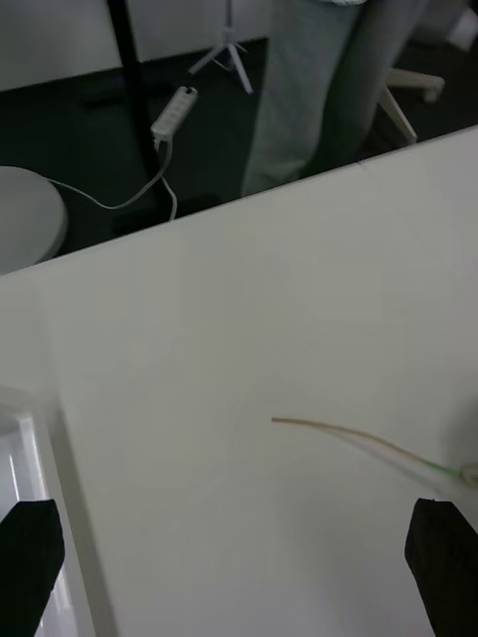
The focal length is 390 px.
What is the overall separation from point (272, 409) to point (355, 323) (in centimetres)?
13.4

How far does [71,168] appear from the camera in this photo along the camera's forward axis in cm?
149.0

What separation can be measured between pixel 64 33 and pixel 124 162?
57.2cm

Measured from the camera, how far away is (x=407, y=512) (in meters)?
0.351

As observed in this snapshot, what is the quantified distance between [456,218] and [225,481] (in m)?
0.428

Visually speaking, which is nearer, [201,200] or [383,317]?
[383,317]

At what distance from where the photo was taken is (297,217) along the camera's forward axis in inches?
19.48

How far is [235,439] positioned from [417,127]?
5.691 ft

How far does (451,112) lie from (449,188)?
150.7 centimetres

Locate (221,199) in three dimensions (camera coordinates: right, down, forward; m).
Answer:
(-0.057, -0.442, 1.445)

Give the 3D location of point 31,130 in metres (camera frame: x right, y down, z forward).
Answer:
(-0.836, -0.766, 1.573)

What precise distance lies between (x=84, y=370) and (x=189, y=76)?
1.763 metres

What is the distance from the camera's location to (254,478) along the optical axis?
1.186 ft

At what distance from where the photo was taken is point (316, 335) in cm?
42.5

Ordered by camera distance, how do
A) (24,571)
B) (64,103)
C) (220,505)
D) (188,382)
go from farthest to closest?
(64,103) → (188,382) → (220,505) → (24,571)

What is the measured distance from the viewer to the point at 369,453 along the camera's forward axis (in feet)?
1.223

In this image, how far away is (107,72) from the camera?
1.732 metres

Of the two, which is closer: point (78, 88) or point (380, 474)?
point (380, 474)

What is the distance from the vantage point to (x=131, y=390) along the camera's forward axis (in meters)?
0.396

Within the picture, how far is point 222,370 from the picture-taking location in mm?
406

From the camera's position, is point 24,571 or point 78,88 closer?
point 24,571

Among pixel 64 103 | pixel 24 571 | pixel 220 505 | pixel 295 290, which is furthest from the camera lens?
pixel 64 103

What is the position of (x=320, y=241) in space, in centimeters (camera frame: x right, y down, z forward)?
(10.2, -9.5, 47.9)
